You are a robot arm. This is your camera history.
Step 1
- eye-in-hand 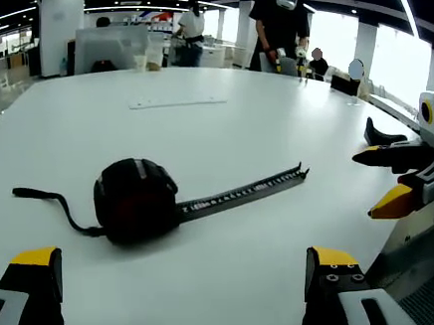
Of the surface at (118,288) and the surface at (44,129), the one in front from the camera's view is the surface at (118,288).
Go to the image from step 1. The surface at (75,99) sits 54 cm from the camera.
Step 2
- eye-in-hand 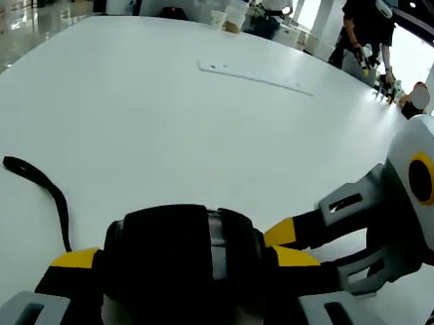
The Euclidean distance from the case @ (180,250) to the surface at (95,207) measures 12 cm.
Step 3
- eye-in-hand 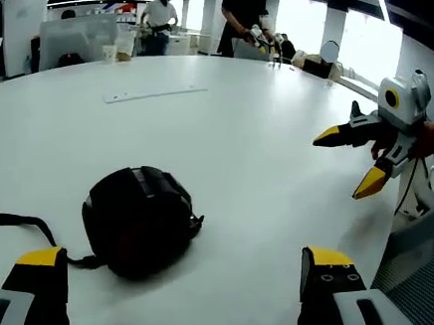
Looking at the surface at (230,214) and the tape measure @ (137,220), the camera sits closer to the tape measure @ (137,220).
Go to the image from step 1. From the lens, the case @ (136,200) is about 18 cm away.
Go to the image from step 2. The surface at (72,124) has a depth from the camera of 21 cm.
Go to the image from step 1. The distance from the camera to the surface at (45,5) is 243 cm.
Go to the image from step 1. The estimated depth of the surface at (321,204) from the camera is 31 cm.
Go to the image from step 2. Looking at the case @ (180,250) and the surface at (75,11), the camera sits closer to the case @ (180,250).
